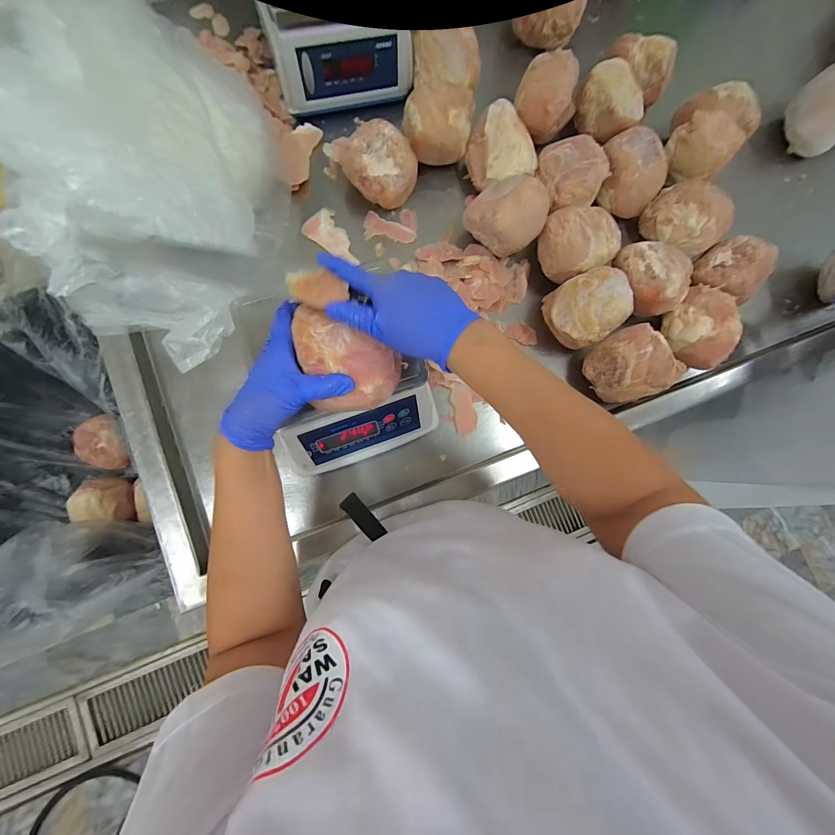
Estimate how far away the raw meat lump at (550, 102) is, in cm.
63.8
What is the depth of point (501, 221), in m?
0.549
